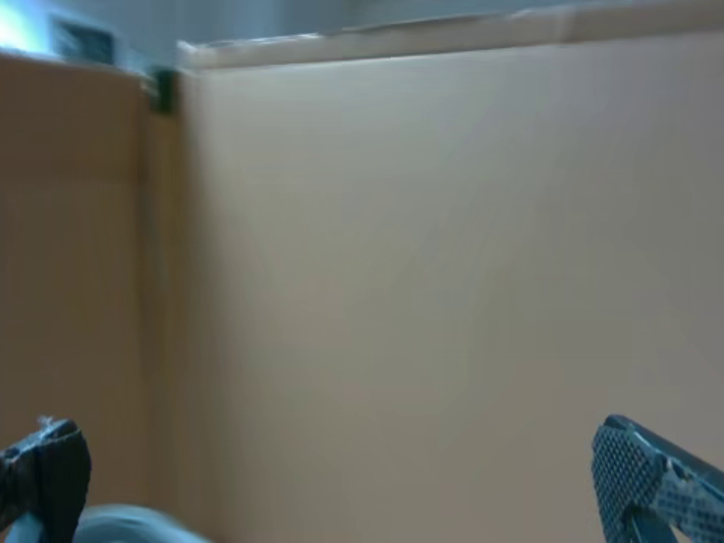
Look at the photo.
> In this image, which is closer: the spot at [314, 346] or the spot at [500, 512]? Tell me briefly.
The spot at [500, 512] is closer.
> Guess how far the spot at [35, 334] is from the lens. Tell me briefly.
Somewhere near 58.9 cm.
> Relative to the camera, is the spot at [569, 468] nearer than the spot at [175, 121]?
yes
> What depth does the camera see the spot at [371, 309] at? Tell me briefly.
It's about 61.7 cm away.
